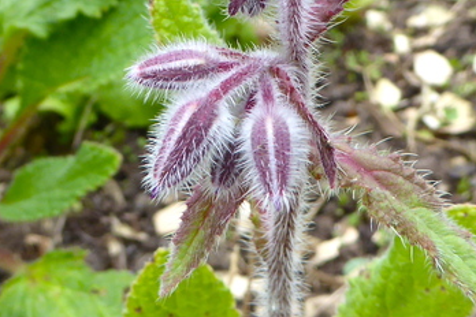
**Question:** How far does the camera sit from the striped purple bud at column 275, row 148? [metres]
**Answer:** 0.095 m

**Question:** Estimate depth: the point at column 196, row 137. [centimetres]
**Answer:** 9.7 cm

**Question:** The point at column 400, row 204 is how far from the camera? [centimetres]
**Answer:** 9.7 cm

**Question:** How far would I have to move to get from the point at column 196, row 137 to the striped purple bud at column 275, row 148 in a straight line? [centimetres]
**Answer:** 0.7 cm

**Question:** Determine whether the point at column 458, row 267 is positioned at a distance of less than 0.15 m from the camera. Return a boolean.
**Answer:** true

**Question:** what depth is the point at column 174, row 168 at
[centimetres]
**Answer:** 9.7 cm

